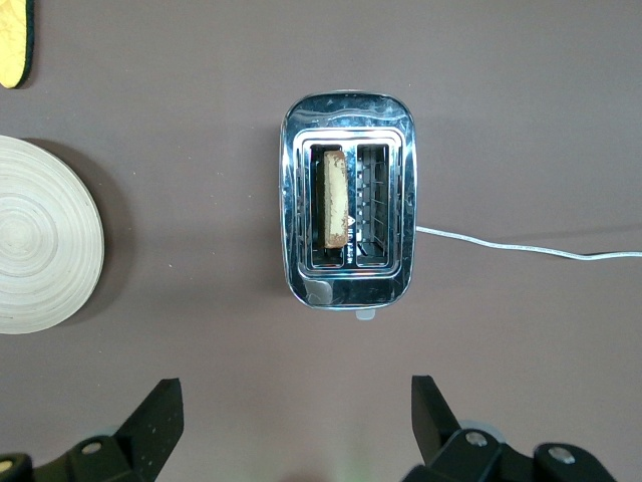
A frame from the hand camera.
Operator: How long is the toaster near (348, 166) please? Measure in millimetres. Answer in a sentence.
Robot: The object referred to as the toaster near (348, 166) is roughly 247 mm long.
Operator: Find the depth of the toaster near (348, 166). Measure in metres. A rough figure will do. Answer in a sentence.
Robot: The distance from the camera to the toaster near (348, 166) is 0.43 m.
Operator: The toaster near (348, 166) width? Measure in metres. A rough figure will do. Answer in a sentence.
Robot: Measured across, the toaster near (348, 166) comes to 0.16 m.
